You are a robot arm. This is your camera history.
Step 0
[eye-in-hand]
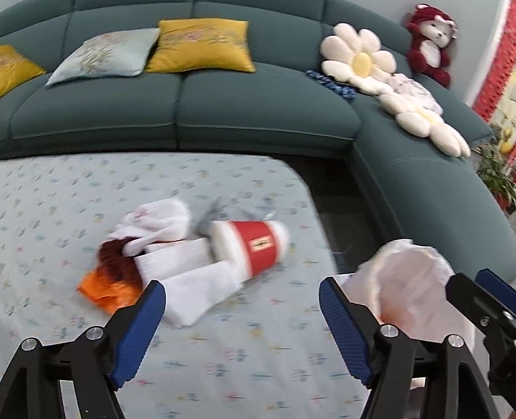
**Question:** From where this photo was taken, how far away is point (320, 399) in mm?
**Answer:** 226

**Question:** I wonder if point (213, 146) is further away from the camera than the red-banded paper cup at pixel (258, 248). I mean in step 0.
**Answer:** yes

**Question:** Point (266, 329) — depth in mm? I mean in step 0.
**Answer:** 279

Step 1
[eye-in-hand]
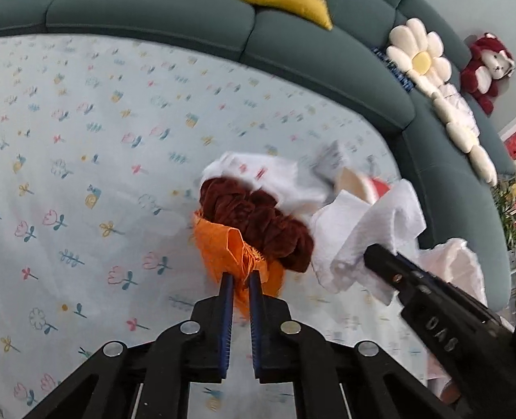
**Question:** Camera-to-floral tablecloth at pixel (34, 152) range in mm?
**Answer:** 170

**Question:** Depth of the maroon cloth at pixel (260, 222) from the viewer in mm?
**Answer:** 150

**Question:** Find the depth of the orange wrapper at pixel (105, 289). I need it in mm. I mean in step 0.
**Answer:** 246

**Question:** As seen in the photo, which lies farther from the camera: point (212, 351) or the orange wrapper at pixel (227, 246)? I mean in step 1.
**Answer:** orange wrapper at pixel (227, 246)

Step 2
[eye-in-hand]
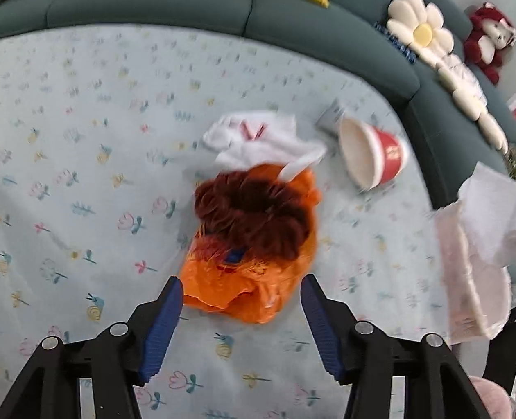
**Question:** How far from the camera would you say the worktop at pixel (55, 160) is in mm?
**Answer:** 176

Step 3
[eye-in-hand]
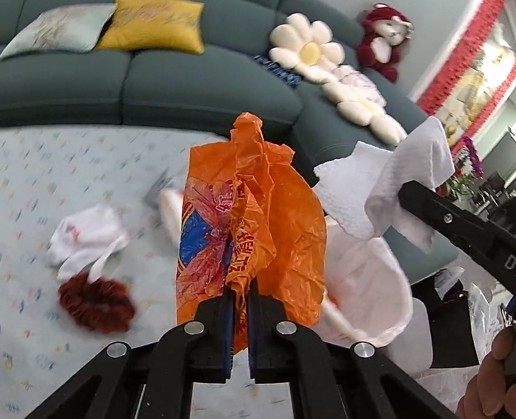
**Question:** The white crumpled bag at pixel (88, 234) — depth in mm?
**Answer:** 260

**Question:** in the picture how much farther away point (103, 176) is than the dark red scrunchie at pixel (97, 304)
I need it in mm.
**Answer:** 121

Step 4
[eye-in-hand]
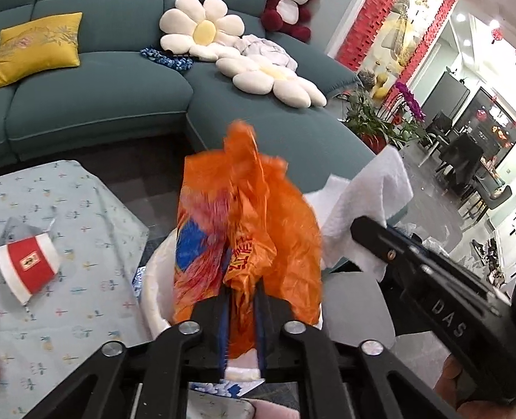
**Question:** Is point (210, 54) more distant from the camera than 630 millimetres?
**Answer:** yes

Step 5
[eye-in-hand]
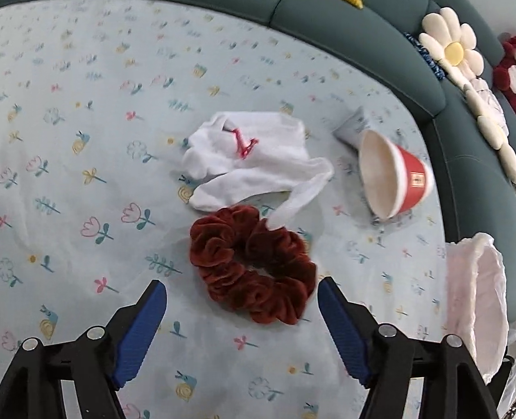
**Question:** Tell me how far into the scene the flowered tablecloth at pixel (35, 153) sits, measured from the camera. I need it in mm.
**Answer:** 139

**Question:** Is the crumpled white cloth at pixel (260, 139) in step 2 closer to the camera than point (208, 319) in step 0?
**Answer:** yes

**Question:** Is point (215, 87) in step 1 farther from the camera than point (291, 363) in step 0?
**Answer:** yes

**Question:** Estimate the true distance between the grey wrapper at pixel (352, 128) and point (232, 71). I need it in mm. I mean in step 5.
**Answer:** 142

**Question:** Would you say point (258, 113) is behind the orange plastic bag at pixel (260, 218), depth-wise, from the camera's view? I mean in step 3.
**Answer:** yes

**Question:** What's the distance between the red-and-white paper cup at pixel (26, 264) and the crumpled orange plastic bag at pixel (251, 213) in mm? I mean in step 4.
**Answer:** 298

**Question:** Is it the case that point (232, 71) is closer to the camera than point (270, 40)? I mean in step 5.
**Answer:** yes

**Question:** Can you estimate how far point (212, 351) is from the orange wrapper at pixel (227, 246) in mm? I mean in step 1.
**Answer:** 57

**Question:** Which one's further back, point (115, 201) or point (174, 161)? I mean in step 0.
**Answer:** point (174, 161)

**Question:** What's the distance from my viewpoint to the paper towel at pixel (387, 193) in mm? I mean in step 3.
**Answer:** 135

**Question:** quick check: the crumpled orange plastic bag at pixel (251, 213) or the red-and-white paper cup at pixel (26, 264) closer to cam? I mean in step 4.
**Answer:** crumpled orange plastic bag

